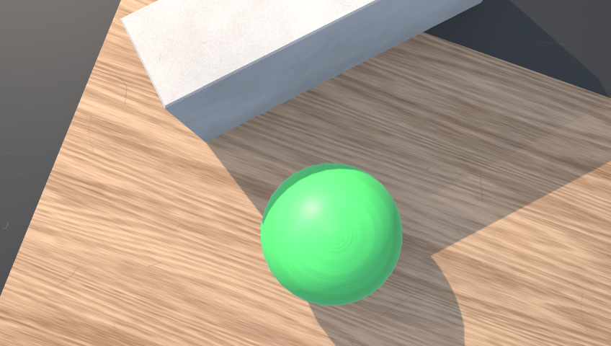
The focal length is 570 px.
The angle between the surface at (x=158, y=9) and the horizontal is 0 deg.
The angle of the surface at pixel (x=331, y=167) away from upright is 21 deg.
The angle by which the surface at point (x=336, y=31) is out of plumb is 0 deg.
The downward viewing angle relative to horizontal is 85 deg.
